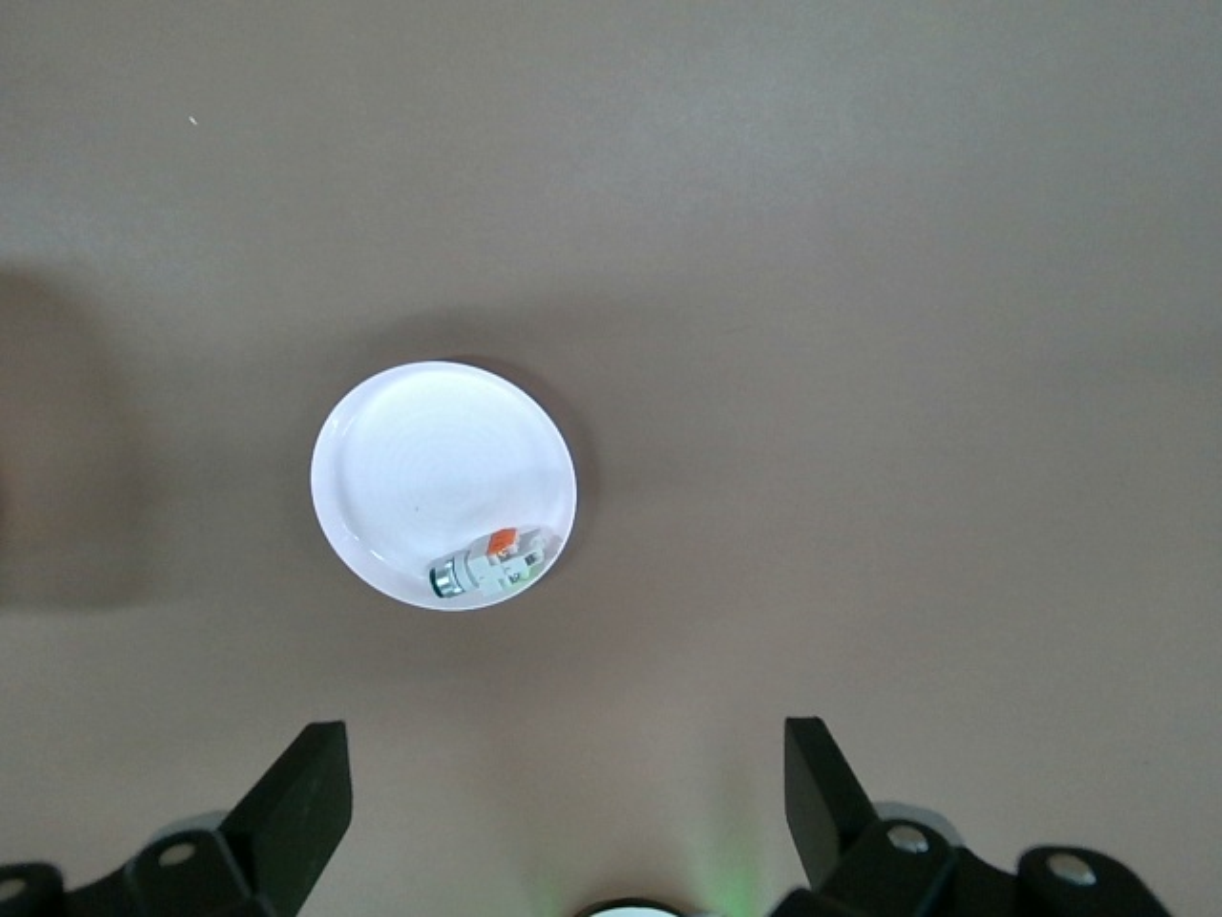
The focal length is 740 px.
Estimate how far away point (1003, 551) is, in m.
0.548
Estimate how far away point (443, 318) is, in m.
0.494
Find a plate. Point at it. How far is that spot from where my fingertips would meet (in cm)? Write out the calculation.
Where the fingertips would meet: pixel (566, 730), depth ≈ 16.4 cm
Plate: pixel (440, 457), depth ≈ 51.8 cm
Forward = object depth − fingertip depth = 51.8 − 16.4 = 35.4 cm
Right of the fingertips ≈ -11.2 cm
Down from the fingertips ≈ -6.2 cm
Distance = √(forward² + right² + down²) = √(35.4² + (-11.2)² + (-6.2)²) = 37.6 cm
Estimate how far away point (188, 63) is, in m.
0.445
